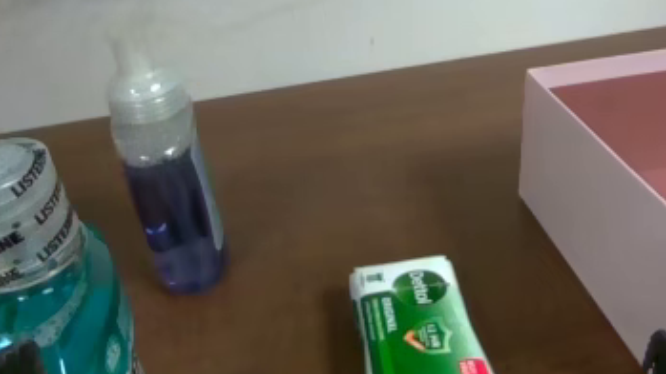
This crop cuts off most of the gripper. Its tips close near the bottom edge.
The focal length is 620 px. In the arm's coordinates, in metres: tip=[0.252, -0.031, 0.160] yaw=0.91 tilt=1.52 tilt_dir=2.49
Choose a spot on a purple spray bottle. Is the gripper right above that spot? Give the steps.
Purple spray bottle: pixel (166, 180)
Where the gripper would land: below the image
Offset right in the image ~ -0.109 m
Offset up in the image ~ 0.213 m
Image right, in the arm's axes = (cos(yaw), sin(yaw)) = (cos(0.91), sin(0.91)) = (0.614, 0.790)
Image up, in the arm's axes = (-sin(yaw), cos(yaw)) = (-0.790, 0.614)
Move = offset right * image right + offset up * image up = -0.109 * (0.614, 0.790) + 0.213 * (-0.790, 0.614) = (-0.235, 0.045) m
Target = tip + move = (0.252, -0.031) + (-0.235, 0.045) = (0.017, 0.014) m
Length of the move = sqrt((-0.235)**2 + 0.045**2) = 0.239 m
Lined up (within 0.02 m)? 0.239 >= 0.02, so no
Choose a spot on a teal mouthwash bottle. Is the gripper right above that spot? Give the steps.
Teal mouthwash bottle: pixel (50, 323)
Where the gripper would land: below the image
Offset right in the image ~ -0.086 m
Offset up in the image ~ 0.056 m
Image right, in the arm's axes = (cos(yaw), sin(yaw)) = (cos(0.91), sin(0.91)) = (0.614, 0.790)
Image up, in the arm's axes = (-sin(yaw), cos(yaw)) = (-0.790, 0.614)
Move = offset right * image right + offset up * image up = -0.086 * (0.614, 0.790) + 0.056 * (-0.790, 0.614) = (-0.097, -0.034) m
Target = tip + move = (0.252, -0.031) + (-0.097, -0.034) = (0.155, -0.065) m
Length of the move = sqrt((-0.097)**2 + (-0.034)**2) = 0.103 m
Lined up (within 0.02 m)? 0.103 >= 0.02, so no
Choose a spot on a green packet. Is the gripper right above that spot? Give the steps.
Green packet: pixel (420, 342)
Where the gripper would land: below the image
Offset right in the image ~ 0.018 m
Offset up in the image ~ 0.140 m
Image right, in the arm's axes = (cos(yaw), sin(yaw)) = (cos(0.91), sin(0.91)) = (0.614, 0.790)
Image up, in the arm's axes = (-sin(yaw), cos(yaw)) = (-0.790, 0.614)
Move = offset right * image right + offset up * image up = 0.018 * (0.614, 0.790) + 0.140 * (-0.790, 0.614) = (-0.100, 0.100) m
Target = tip + move = (0.252, -0.031) + (-0.100, 0.100) = (0.152, 0.069) m
Length of the move = sqrt((-0.100)**2 + 0.100**2) = 0.141 m
Lined up (within 0.02 m)? 0.141 >= 0.02, so no
